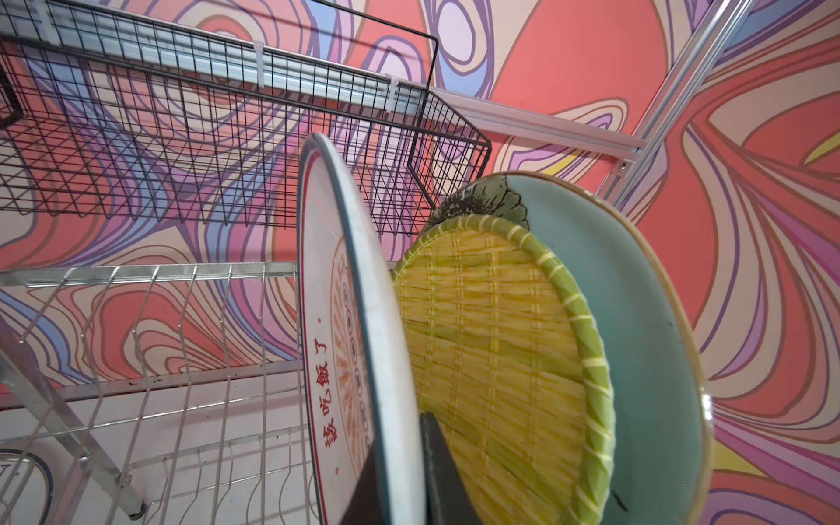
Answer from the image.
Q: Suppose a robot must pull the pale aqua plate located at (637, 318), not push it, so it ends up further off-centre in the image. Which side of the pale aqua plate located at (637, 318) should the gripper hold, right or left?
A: right
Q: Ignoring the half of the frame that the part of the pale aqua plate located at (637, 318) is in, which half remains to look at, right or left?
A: left
